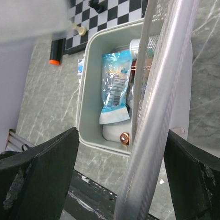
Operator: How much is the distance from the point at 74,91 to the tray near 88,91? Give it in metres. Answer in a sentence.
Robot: The segment joining the point at 74,91 and the tray near 88,91 has a length of 0.155 metres.
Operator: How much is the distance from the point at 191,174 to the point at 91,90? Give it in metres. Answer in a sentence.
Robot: The segment joining the point at 191,174 and the point at 91,90 has a length of 0.374 metres.
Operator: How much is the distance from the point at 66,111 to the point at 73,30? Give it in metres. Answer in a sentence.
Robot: The segment joining the point at 66,111 and the point at 73,30 has a length of 0.256 metres.
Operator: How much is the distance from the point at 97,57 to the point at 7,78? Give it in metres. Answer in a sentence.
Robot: The segment joining the point at 97,57 and the point at 7,78 has a length of 0.521 metres.
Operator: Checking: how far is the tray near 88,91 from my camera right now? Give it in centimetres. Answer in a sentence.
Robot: The depth of the tray near 88,91 is 42.9 centimetres.
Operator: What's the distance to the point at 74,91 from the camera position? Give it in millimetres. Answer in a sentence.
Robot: Seen from the camera, the point at 74,91 lies at a depth of 571 millimetres.
